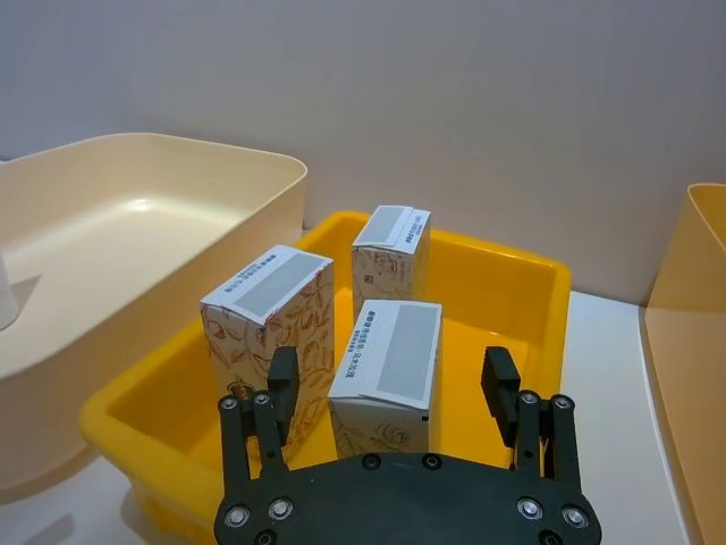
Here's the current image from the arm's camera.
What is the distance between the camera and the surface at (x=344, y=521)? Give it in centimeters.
Maybe 10.6 cm.
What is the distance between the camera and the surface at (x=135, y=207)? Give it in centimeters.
Maybe 49.3 cm.
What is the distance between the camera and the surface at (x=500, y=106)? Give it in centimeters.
Maybe 36.0 cm.
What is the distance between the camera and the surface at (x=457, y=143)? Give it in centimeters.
Maybe 38.6 cm.
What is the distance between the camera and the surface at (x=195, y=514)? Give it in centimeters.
Maybe 14.6 cm.
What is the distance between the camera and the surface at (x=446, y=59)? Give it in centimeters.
Maybe 35.7 cm.
